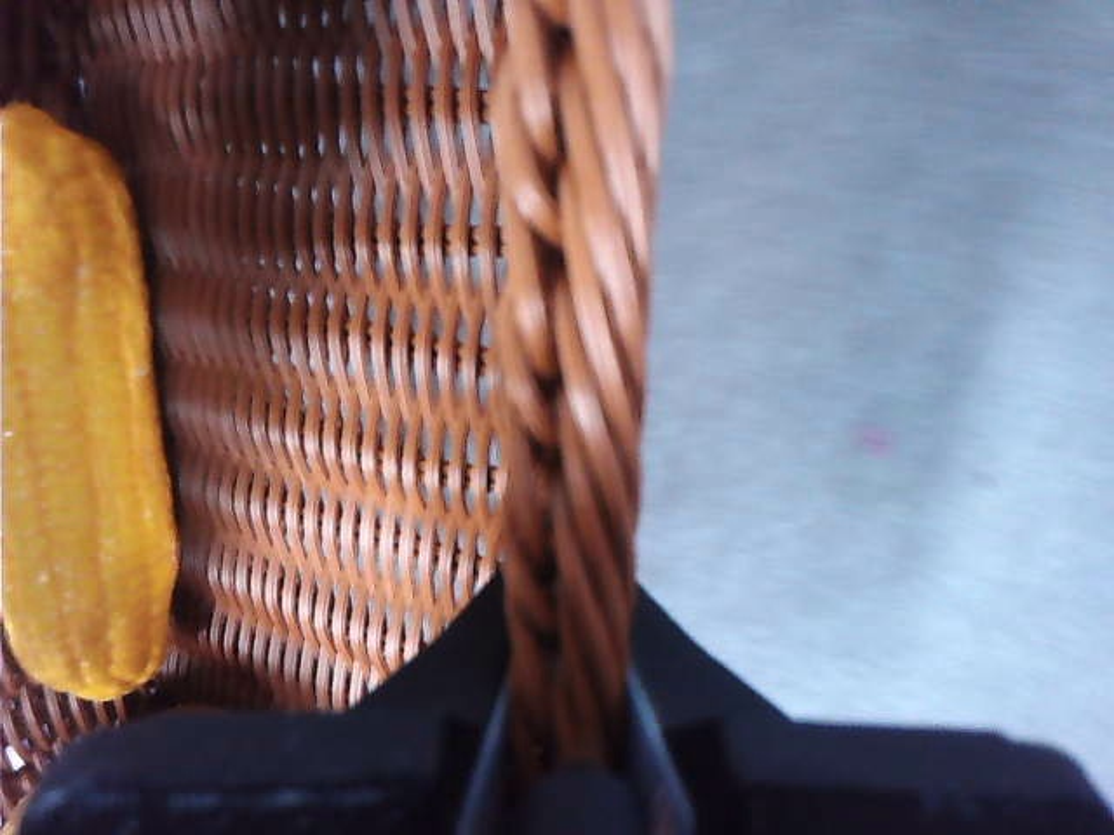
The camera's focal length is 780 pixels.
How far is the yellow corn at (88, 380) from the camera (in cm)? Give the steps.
True span ≈ 14.0 cm
Opposite edges: (87, 139), (90, 698)
Apparent span = √((90 - 87)² + (698 - 139)²) = 559 px
Depth = focal length · true span / apparent span = 780 · 14.0 / 559 = 19.5 cm
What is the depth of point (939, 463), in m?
0.274
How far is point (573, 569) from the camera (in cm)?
8.6
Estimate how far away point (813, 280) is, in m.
0.268
